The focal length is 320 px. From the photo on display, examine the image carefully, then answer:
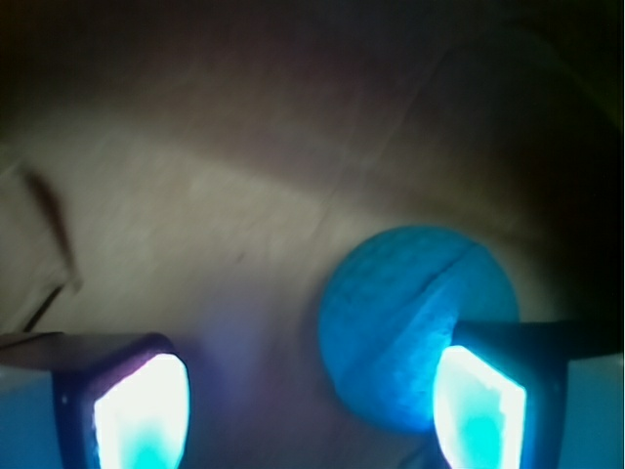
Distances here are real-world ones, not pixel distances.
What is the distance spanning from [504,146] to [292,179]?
0.191 feet

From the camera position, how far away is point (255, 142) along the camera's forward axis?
7.9 centimetres

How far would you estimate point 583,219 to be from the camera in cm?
8.4

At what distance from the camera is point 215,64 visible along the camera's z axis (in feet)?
0.255

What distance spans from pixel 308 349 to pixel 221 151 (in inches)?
2.06

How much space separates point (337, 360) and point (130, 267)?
53 mm

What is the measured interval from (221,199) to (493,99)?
0.257 ft

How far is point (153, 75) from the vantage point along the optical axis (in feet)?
0.250

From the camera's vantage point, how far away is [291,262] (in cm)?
8.0

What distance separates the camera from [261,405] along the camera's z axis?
0.074 m

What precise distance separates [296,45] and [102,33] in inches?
1.90

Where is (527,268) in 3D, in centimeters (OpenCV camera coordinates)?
(6.2, 0.8, 8.3)

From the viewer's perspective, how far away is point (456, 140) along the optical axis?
83mm

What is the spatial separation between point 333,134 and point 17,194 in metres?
0.079

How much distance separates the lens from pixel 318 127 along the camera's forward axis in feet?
0.265

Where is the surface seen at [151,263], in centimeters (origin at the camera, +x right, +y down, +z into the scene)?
(-3.4, 0.6, 7.6)

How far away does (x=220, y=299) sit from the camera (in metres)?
0.077

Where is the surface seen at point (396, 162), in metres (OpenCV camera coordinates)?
(0.026, -0.020, 0.082)
